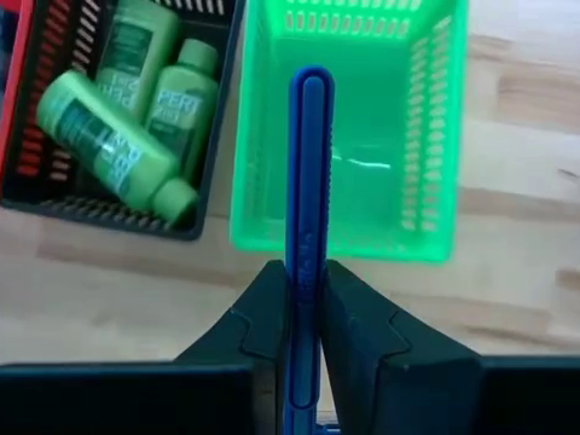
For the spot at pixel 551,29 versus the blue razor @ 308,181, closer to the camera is the blue razor @ 308,181.
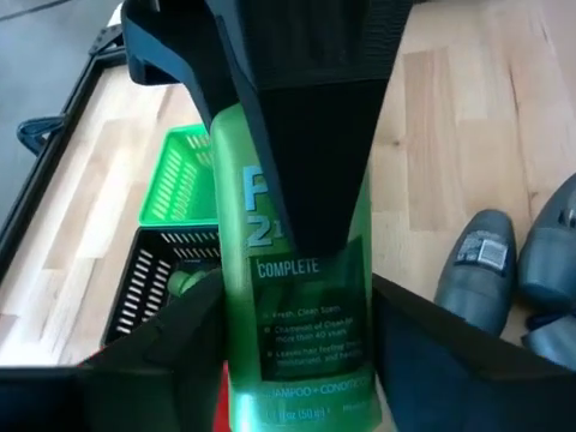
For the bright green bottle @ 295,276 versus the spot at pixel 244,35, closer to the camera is the spot at pixel 244,35.
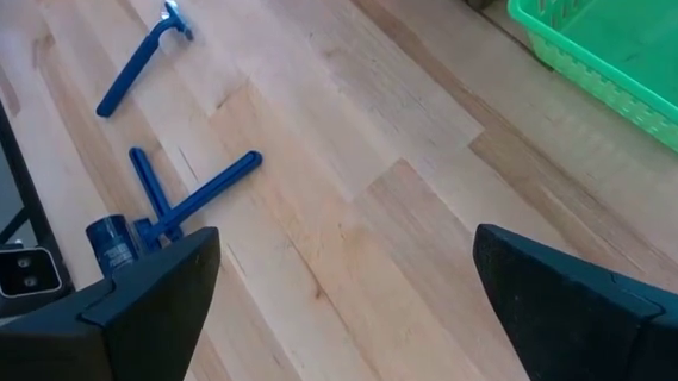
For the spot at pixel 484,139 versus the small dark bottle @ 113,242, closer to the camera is the spot at pixel 484,139.
